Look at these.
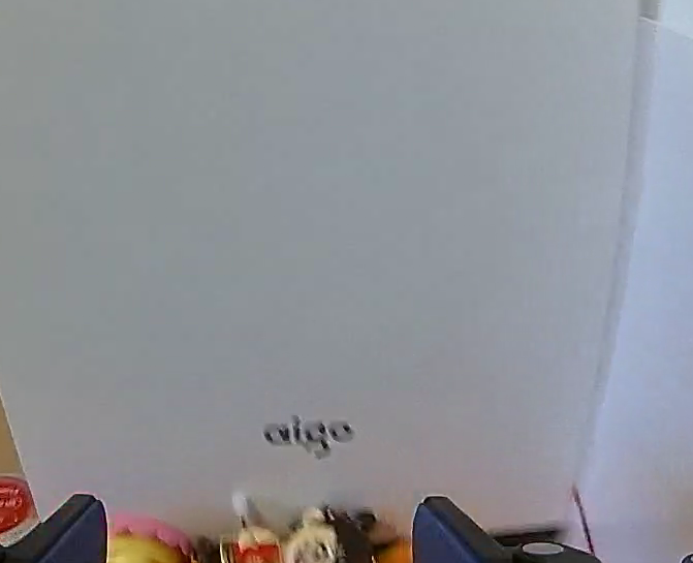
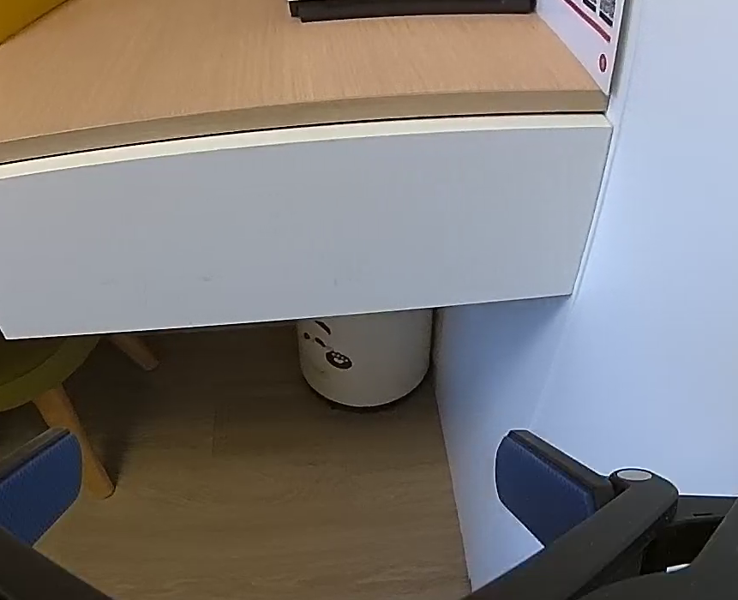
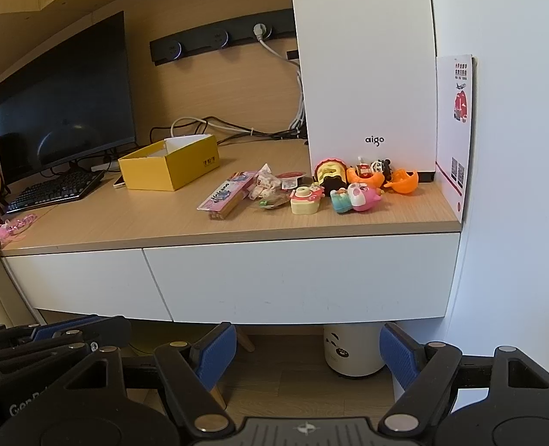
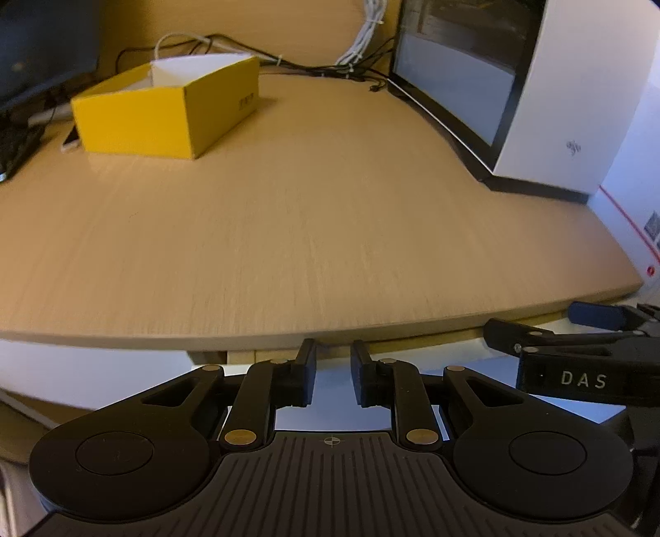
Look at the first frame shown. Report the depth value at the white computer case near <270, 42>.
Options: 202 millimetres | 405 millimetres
202 millimetres
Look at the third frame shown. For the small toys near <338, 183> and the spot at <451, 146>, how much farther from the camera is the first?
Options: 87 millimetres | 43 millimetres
87 millimetres
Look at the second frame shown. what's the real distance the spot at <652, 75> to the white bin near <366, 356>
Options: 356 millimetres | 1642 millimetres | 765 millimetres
765 millimetres
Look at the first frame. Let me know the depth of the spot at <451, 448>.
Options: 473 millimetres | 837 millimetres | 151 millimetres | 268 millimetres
268 millimetres
